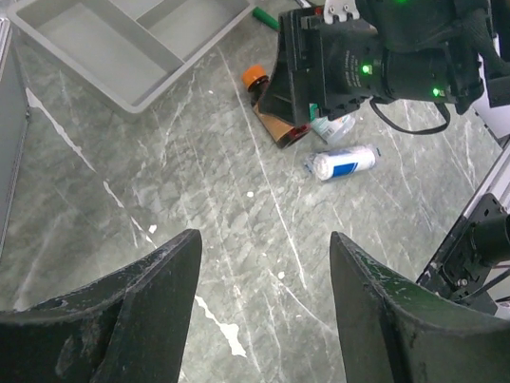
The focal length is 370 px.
I need to know whether the orange cap at pixel (255, 71) is less than 16 centimetres from the hand's fingertips. (yes/no)
=> No
Determine how far the end effector tips are from the grey divided tray at pixel (127, 27). Write numbers in words.
=> Thirty-five centimetres
